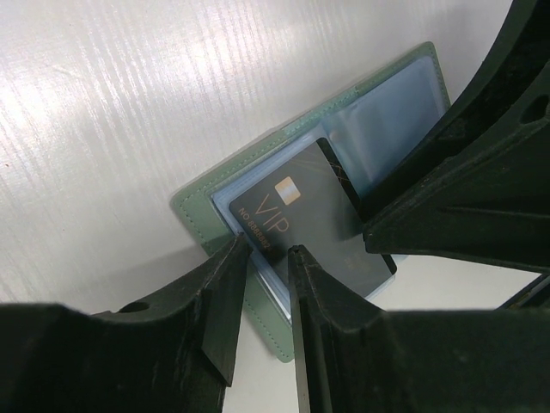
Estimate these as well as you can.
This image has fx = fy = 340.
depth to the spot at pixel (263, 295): 16 cm
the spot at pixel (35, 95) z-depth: 11 cm
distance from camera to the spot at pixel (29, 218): 12 cm
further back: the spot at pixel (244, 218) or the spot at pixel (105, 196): the spot at pixel (244, 218)
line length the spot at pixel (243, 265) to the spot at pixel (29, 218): 8 cm
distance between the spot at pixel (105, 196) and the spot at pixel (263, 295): 8 cm
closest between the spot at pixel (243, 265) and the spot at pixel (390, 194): the spot at pixel (243, 265)
